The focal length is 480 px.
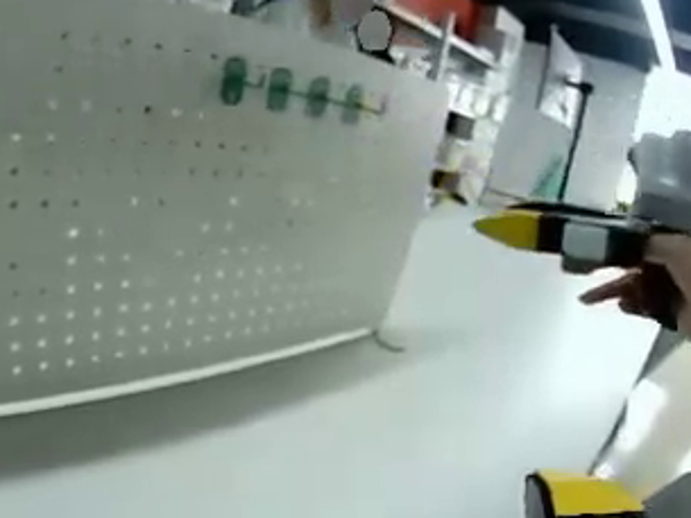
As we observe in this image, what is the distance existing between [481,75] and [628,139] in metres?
1.958

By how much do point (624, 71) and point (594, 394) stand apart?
5.464 meters

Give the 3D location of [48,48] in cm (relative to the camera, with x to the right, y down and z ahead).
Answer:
(-19.9, -15.0, 26.4)

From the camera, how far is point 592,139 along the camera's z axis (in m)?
5.000

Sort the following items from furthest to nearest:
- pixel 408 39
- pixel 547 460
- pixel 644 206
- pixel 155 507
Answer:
pixel 408 39 > pixel 547 460 > pixel 155 507 > pixel 644 206

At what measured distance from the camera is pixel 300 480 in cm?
40.6

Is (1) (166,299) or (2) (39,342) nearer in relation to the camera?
(2) (39,342)

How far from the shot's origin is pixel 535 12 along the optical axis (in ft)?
14.471

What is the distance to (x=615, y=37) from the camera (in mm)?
4419

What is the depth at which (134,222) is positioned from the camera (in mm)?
373

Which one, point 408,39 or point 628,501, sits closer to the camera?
point 628,501

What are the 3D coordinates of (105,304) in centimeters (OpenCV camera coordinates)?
(-20.9, 4.0, 38.3)

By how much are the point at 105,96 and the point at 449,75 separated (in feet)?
14.175

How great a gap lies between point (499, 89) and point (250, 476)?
198.85 inches

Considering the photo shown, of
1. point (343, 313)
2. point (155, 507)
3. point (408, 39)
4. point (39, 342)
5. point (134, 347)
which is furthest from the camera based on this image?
point (408, 39)

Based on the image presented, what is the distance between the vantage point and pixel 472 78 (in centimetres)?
442.1

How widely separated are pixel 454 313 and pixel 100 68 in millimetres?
733

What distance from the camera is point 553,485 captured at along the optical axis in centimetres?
9.9

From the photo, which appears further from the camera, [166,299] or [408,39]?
[408,39]

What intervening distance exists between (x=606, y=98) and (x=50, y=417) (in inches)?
235.58

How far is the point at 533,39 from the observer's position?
513.7 centimetres

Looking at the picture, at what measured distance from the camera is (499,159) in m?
5.306

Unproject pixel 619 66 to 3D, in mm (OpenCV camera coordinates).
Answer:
(3350, -2198, 4702)
